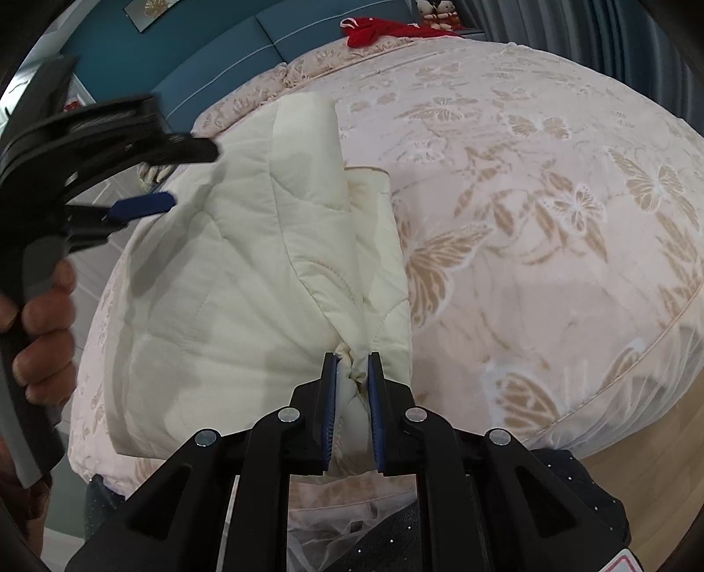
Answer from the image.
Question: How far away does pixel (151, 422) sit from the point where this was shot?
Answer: Close to 11.9 cm.

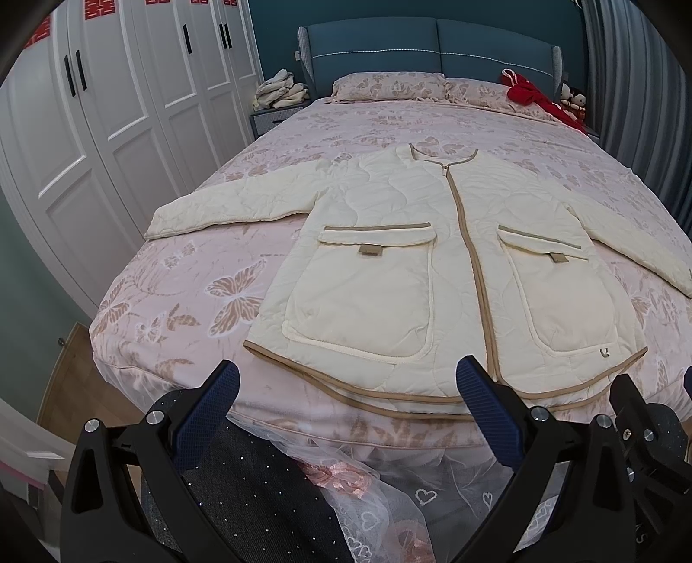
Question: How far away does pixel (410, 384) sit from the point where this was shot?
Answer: Close to 21.7 cm.

